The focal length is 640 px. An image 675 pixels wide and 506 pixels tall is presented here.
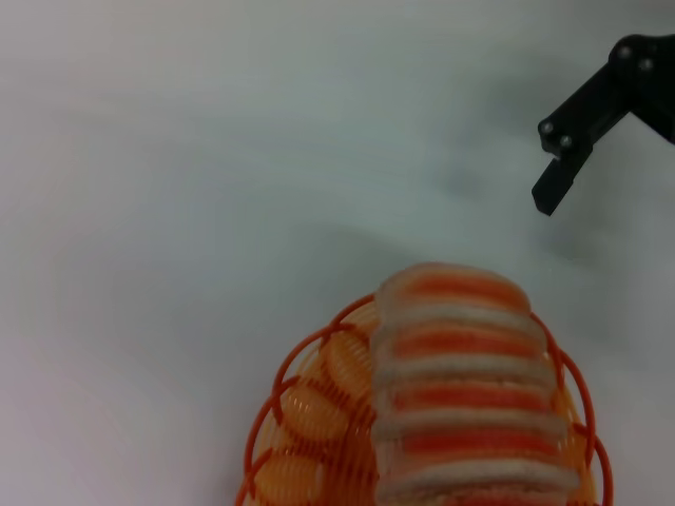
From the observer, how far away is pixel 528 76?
0.395 meters

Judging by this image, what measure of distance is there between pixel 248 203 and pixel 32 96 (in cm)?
15.0

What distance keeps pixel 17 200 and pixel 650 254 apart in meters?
0.336

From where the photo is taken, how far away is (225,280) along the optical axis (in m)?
0.327

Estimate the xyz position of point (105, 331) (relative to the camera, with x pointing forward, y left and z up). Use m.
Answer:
(0.313, 0.109, -0.037)

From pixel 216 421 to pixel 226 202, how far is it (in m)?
0.118

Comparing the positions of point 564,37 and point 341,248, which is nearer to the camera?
point 341,248

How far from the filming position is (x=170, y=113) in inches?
14.87

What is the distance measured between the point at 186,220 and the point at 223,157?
45mm

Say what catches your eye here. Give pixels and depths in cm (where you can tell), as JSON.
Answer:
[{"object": "bread", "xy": [468, 390]}, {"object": "basket", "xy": [306, 422], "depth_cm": 27.0}]

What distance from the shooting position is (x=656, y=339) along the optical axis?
0.316 metres

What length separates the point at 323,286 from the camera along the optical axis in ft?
1.070

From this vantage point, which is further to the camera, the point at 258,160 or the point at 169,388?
the point at 258,160

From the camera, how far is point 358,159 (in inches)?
14.34

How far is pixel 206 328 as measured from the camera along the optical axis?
12.38 inches

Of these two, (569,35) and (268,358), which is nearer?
(268,358)

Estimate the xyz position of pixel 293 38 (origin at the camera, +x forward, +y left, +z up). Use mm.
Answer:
(408, 23, 138)

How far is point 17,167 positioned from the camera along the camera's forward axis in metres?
0.358
